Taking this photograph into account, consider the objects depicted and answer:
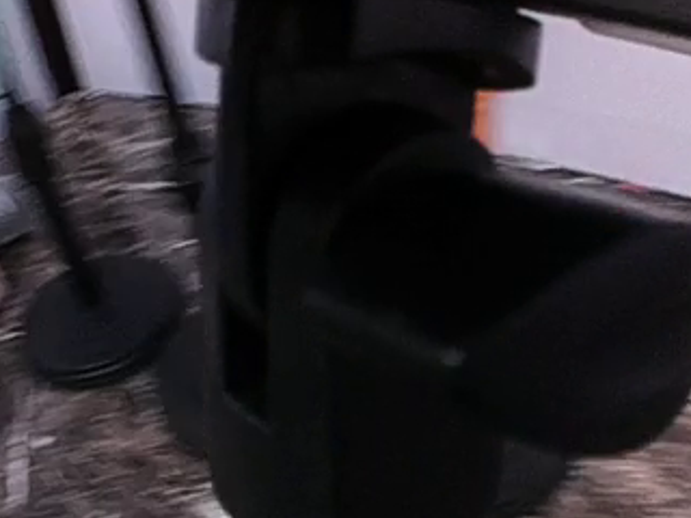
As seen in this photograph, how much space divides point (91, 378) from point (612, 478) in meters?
0.277

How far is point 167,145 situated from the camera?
616mm

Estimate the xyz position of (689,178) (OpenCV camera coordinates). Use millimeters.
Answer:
(245, -61, 489)

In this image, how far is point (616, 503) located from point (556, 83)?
31.3cm

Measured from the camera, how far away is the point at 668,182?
50.1cm

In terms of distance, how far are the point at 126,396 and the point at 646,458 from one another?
0.272m

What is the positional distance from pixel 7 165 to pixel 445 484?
67.7cm

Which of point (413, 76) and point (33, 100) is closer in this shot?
point (413, 76)

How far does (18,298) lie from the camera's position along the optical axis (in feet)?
1.548

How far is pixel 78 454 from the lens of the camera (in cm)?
36.0

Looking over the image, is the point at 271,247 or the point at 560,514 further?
the point at 560,514

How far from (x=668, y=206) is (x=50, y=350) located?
41.3 centimetres

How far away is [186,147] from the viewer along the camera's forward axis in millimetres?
293

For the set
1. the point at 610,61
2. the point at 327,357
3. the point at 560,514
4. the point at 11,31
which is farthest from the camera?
the point at 11,31

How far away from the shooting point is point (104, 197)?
561mm

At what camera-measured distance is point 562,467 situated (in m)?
0.309

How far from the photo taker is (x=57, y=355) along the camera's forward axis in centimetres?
40.0

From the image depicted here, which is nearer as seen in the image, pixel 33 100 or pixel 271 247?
pixel 271 247

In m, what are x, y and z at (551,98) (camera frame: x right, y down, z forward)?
(0.149, -0.118, 0.516)

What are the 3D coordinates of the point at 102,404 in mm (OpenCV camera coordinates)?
(-134, 79, 386)

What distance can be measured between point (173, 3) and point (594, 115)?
38.7cm

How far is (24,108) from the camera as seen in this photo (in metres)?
0.346

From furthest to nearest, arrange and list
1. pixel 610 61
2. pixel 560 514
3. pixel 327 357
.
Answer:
1. pixel 610 61
2. pixel 560 514
3. pixel 327 357
